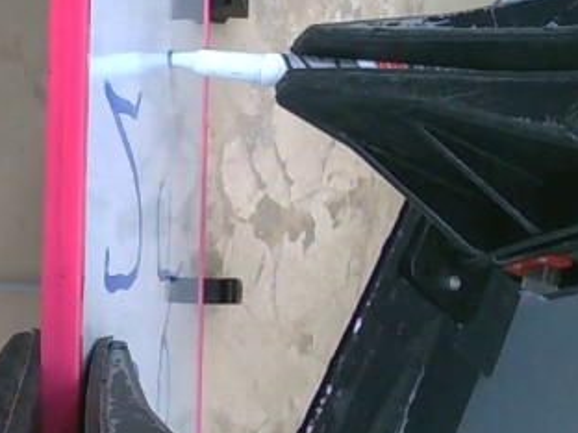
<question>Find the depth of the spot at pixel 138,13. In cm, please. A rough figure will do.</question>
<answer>17</answer>
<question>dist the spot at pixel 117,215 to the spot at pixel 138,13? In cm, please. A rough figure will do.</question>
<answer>5</answer>
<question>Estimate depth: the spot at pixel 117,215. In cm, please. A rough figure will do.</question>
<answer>15</answer>
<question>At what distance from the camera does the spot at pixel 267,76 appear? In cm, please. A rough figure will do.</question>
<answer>23</answer>
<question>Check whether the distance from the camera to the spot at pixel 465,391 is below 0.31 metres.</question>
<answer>no</answer>
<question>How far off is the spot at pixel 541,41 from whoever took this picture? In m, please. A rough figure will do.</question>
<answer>0.21</answer>
